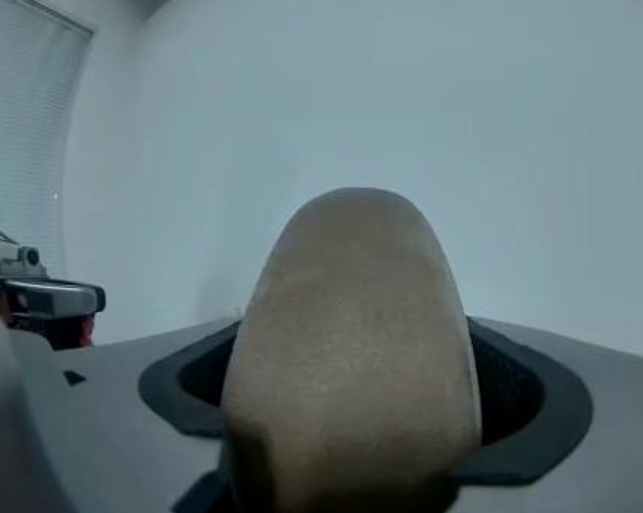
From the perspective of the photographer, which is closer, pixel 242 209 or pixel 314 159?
pixel 314 159

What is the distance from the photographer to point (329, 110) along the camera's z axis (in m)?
0.550

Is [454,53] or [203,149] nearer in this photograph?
[454,53]

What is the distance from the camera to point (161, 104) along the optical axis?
0.831m

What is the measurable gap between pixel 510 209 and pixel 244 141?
80.9cm

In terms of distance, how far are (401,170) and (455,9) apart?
1.808ft

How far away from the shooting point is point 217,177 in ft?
2.412

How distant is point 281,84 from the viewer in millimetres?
588

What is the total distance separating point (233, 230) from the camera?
73.7cm

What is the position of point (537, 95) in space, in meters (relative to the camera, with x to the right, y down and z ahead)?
(0.558, -0.398, 0.328)

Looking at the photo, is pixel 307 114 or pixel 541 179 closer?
pixel 541 179

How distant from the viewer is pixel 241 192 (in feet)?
2.309

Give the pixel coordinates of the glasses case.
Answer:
(352,351)

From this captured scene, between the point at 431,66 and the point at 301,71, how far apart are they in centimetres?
39.7

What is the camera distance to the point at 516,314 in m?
0.479

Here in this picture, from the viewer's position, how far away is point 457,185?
0.472m

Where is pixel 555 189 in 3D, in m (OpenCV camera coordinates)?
(0.584, -0.139, 0.373)

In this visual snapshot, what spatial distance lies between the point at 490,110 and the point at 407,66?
0.257 m
